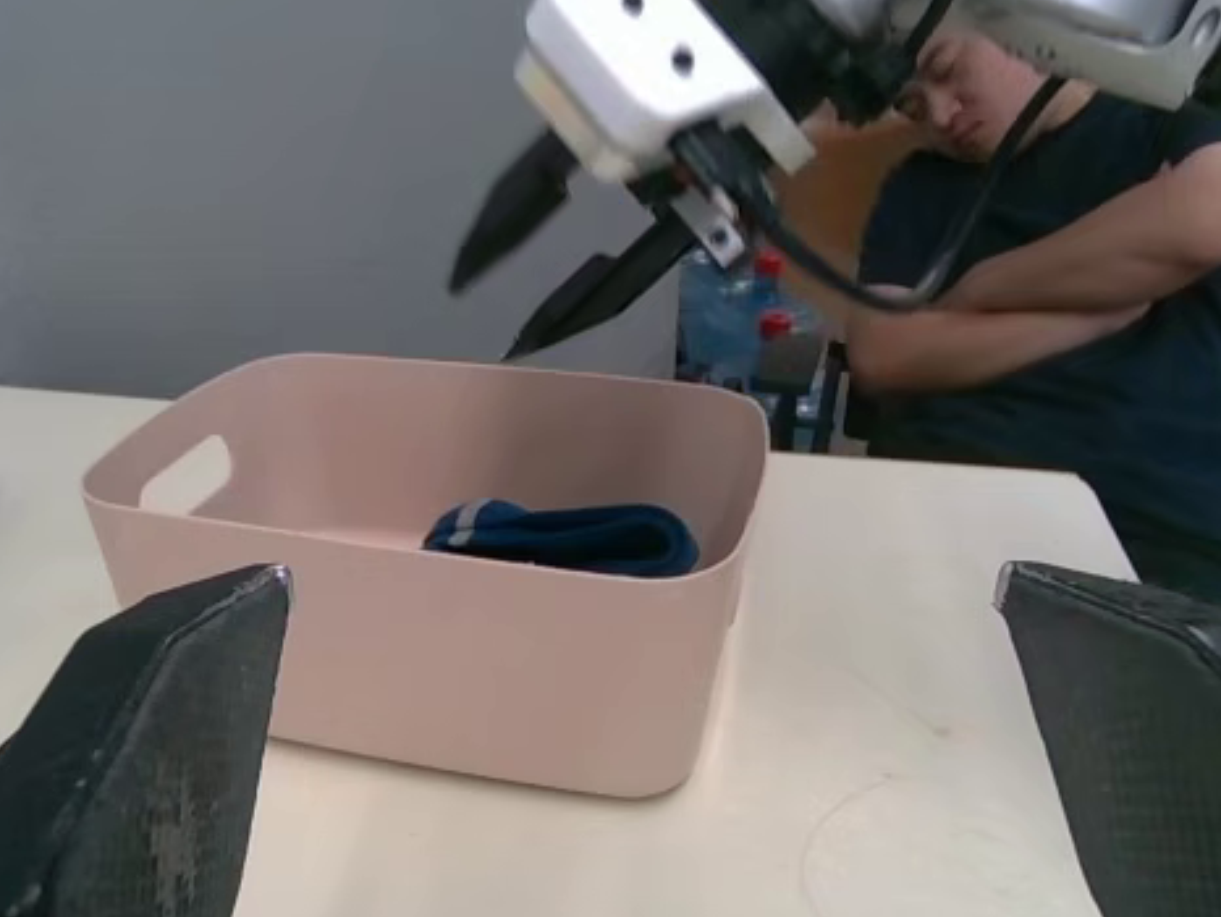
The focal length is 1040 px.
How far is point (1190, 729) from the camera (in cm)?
7.1
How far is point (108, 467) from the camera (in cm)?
37.9
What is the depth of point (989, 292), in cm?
95.9
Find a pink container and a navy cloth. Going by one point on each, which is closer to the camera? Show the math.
Pink container: pixel (412, 451), depth ≈ 48.2 cm
Navy cloth: pixel (598, 538), depth ≈ 37.9 cm
Comparison: 37.9 < 48.2
Closer to the camera: navy cloth
